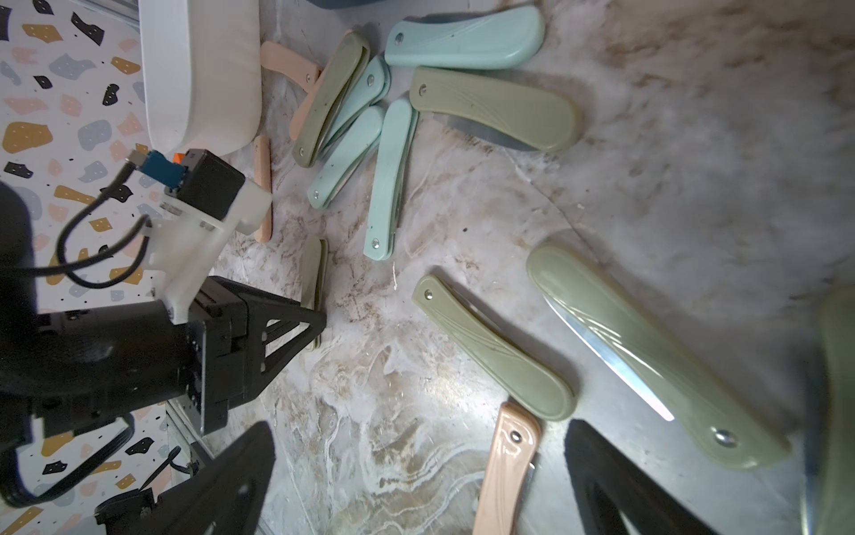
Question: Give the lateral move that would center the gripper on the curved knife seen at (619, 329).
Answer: 3.0 inches right to line up with the curved knife seen at (619, 329).

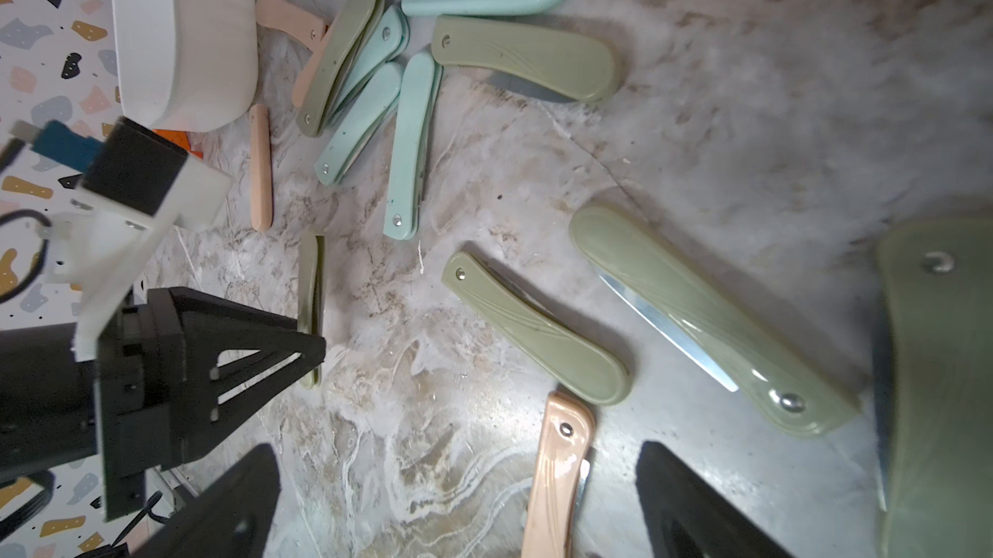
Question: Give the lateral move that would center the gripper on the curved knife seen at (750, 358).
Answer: 3.6 inches right to line up with the curved knife seen at (750, 358).

